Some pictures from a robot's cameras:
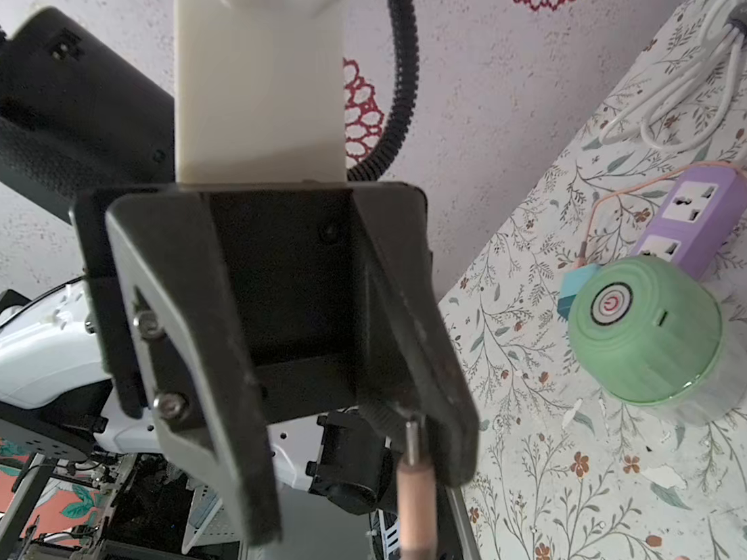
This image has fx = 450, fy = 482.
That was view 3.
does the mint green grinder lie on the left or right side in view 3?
right
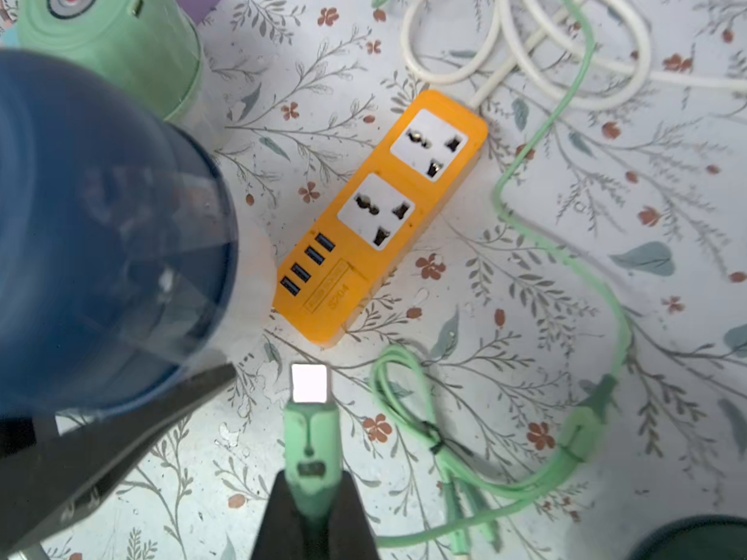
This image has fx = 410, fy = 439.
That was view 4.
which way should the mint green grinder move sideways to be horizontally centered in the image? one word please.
right
